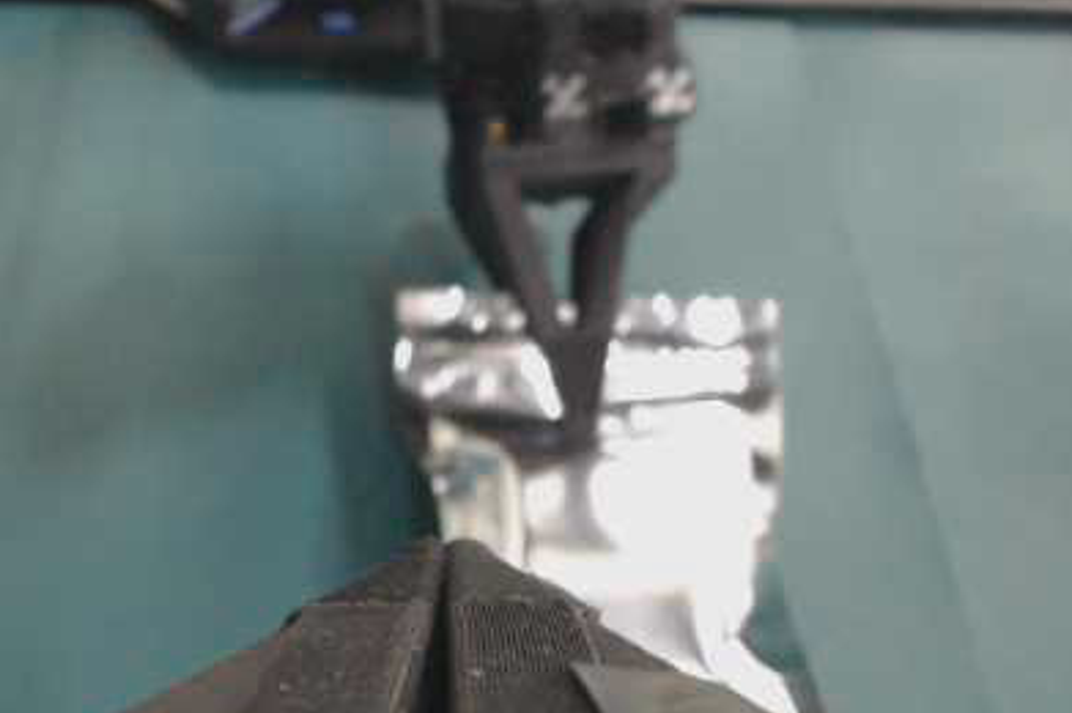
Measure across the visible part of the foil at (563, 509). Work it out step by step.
True span: about 10.5 cm
Edge pixels: (439, 523), (780, 486)
Span in the image = sqrt((780 - 439)^2 + (523 - 486)^2) = 343 px
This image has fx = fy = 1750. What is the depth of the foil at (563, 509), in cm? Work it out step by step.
Distance = focal length * true span / span in the image = 1750 * 10.5 / 343 = 53.6 cm
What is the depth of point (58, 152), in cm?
63.3
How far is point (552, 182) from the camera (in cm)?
48.1
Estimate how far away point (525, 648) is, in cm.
11.3
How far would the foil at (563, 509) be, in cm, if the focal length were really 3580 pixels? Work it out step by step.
Distance = focal length * true span / span in the image = 3580 * 10.5 / 343 = 109.6 cm
